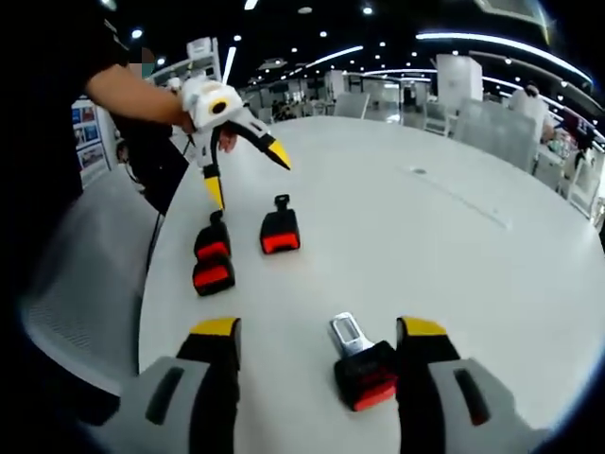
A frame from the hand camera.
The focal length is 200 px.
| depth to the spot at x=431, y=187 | 36.5 centimetres |
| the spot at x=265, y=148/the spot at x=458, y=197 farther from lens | The spot at x=458, y=197 |
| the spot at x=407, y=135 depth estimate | 78.0 centimetres |
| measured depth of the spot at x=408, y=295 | 18.7 centimetres |
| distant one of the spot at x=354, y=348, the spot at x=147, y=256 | The spot at x=147, y=256 |
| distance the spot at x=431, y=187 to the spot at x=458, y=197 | 6.4 centimetres |
